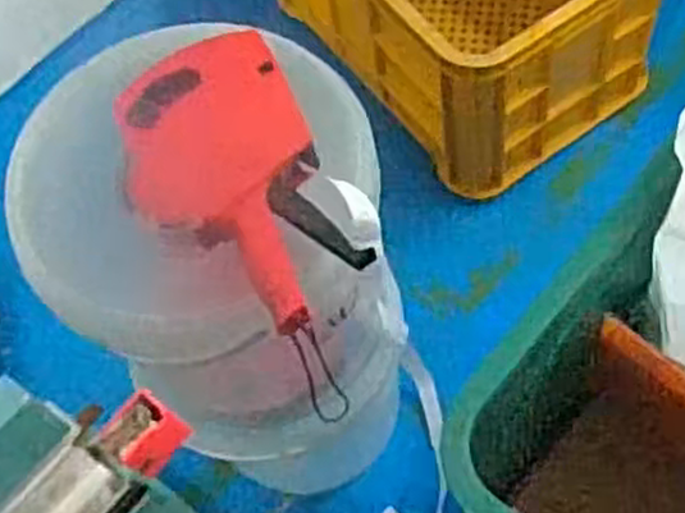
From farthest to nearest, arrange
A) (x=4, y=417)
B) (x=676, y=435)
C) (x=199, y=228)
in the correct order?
1. (x=676, y=435)
2. (x=199, y=228)
3. (x=4, y=417)

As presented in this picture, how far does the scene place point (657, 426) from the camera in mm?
786

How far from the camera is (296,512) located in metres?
1.13

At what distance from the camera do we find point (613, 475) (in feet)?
2.61

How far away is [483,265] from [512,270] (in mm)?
40

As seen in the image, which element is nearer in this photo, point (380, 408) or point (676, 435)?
point (676, 435)

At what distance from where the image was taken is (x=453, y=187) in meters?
1.25

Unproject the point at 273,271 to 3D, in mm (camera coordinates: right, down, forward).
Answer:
(-41, 9, 623)

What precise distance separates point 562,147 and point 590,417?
1.851 ft

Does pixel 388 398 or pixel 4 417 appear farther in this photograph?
pixel 388 398

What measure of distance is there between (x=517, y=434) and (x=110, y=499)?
43.4 cm

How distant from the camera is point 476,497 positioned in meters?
0.55

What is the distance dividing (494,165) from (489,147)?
0.134 feet

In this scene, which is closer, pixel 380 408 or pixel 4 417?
pixel 4 417

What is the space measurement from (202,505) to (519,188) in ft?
1.84

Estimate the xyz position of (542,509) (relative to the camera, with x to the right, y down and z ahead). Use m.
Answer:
(0.171, 0.212, 0.798)

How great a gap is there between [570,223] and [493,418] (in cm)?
51.1

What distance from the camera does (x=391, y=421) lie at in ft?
3.67

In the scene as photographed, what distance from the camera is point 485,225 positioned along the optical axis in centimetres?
125.1

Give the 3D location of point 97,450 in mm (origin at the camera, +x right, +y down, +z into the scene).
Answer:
(-105, 85, 445)

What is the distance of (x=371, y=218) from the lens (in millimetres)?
668

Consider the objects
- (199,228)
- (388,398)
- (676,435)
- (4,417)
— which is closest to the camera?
(4,417)

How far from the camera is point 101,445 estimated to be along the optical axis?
447 mm
